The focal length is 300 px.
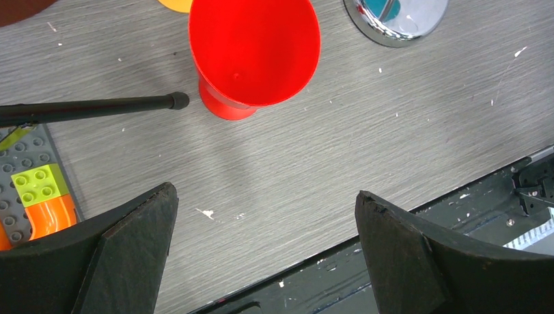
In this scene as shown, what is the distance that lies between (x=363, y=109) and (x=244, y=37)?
0.19 meters

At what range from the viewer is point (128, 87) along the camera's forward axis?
309 mm

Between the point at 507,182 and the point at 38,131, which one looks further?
the point at 507,182

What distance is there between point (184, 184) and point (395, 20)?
317 millimetres

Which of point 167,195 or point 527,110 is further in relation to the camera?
point 527,110

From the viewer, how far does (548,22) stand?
1.466ft

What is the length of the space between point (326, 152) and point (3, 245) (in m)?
0.34

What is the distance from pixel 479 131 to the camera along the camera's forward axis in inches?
16.69

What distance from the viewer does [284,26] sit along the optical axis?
20.7cm

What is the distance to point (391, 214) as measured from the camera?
10.7 cm

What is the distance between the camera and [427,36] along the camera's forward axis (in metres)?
0.39

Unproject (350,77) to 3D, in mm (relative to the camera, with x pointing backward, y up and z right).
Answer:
(-371, 99, 92)

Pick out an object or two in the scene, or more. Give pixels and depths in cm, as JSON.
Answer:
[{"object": "red cup", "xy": [253, 48], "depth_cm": 24.9}, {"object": "toy brick plate", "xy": [5, 197], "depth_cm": 27.5}]

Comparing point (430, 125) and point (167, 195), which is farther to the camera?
point (430, 125)

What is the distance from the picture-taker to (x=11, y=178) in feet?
0.91

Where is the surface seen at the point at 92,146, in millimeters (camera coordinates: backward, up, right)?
(-302, 11, -192)

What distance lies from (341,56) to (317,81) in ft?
0.15

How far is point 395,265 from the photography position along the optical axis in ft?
0.34
